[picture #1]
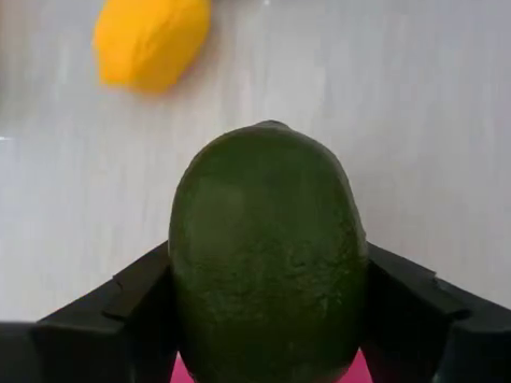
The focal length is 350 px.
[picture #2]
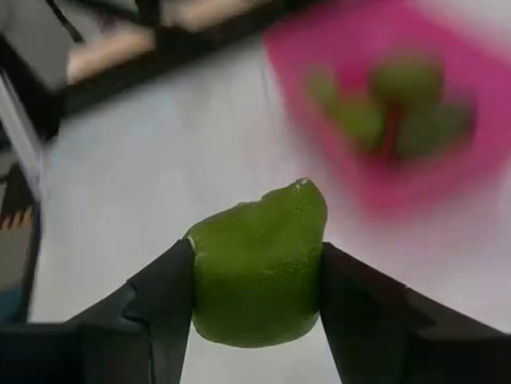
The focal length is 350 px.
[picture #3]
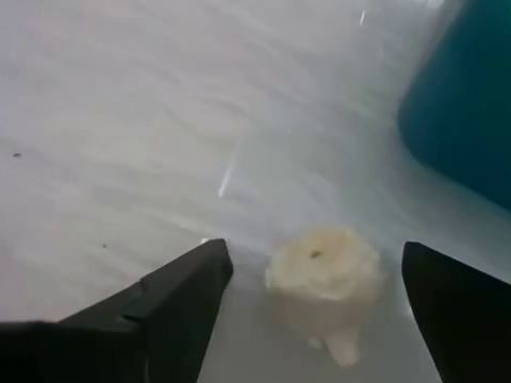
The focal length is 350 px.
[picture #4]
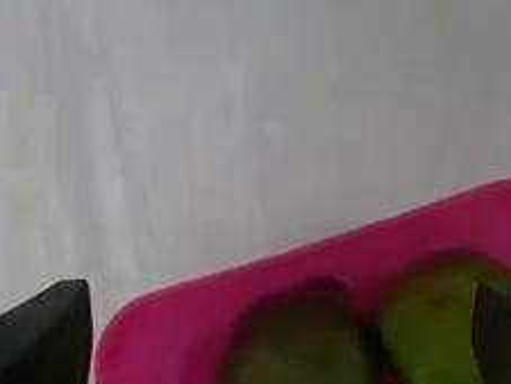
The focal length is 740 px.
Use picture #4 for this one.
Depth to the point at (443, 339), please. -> Roughly 7.6 in
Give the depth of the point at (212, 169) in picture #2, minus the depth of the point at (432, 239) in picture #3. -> 8.5 in
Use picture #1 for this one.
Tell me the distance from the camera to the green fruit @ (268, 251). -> Roughly 2.8 in
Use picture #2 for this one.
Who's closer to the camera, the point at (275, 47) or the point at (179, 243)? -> The point at (179, 243)
